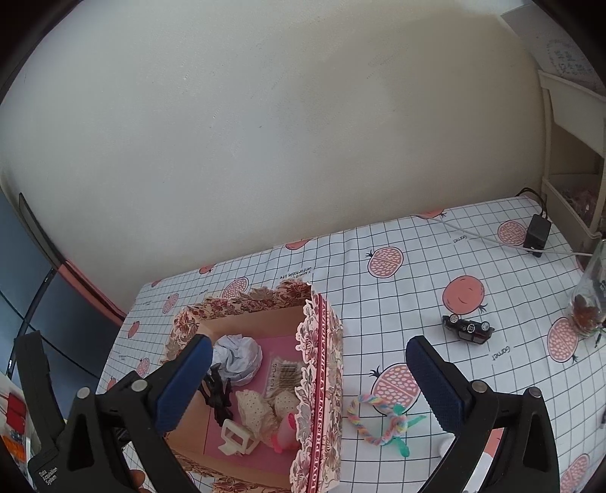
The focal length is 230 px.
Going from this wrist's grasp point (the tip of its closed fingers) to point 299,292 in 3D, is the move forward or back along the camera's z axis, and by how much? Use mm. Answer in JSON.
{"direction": "forward", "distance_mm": 149}

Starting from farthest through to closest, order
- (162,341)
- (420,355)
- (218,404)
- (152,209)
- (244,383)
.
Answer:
(152,209), (162,341), (244,383), (218,404), (420,355)

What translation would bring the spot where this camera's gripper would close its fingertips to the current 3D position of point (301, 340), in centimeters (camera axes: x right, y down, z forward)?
(-0.7, 3.1, 8.0)

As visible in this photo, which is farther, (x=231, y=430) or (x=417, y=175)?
(x=417, y=175)

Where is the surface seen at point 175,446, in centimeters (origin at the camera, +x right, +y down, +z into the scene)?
(-18.9, 25.8, 22.0)

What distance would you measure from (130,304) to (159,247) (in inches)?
31.25

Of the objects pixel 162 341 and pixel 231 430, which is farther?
pixel 162 341

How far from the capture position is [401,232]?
16.12 inches

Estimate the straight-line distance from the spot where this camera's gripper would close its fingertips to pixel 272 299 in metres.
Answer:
0.172

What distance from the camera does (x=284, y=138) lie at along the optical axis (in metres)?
0.409

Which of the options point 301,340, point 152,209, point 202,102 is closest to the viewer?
point 301,340

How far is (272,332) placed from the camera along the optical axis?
355mm

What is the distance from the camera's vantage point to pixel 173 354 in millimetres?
286

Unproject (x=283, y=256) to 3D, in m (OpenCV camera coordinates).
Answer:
(-0.050, -0.023, 0.502)

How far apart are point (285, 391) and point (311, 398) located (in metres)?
0.069

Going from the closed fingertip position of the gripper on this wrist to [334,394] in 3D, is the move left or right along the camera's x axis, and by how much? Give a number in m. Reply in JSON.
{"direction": "right", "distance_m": 0.030}

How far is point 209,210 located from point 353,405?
1.794 ft

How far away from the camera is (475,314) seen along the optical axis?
253mm

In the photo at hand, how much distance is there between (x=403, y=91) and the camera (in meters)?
0.301

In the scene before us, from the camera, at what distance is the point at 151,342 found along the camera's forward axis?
1.654 feet

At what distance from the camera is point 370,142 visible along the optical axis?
39.1cm

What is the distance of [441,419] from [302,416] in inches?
5.13

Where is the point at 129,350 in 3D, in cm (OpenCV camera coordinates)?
(-54.5, 25.4, 52.6)

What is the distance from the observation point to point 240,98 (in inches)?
13.70

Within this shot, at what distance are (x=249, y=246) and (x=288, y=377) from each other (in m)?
0.436

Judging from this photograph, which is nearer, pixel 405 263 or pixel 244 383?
pixel 244 383

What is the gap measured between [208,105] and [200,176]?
179mm
